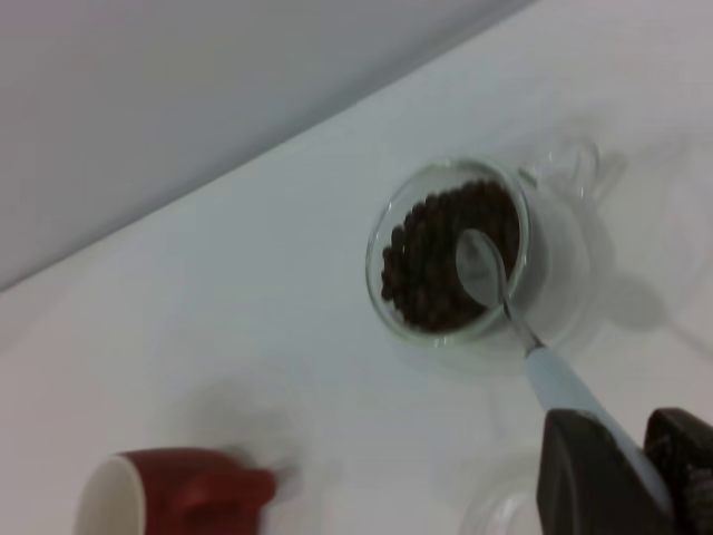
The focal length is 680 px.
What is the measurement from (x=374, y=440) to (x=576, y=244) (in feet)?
0.532

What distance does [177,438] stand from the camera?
0.527 meters

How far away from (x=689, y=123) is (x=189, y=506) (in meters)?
0.329

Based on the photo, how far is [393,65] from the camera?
18.69 inches

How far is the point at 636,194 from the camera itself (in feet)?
1.087

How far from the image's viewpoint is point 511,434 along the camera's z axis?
0.346 metres

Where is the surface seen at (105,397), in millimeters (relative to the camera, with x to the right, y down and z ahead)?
(-219, 111, 610)

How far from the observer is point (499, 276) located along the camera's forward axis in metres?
0.284

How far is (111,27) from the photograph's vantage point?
0.438 metres

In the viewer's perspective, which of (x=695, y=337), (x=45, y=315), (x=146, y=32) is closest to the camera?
(x=695, y=337)

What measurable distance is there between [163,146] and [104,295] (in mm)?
182

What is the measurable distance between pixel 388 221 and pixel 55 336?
0.495 m

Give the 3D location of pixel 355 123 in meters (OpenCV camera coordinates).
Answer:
(0.004, -0.107, 0.480)

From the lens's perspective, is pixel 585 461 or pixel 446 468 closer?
pixel 585 461

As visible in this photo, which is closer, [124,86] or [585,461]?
[585,461]

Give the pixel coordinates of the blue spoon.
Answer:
[557, 385]

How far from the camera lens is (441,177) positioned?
1.095 feet

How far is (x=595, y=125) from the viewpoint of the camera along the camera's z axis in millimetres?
354

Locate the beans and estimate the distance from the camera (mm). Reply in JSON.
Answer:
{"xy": [429, 269], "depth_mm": 309}
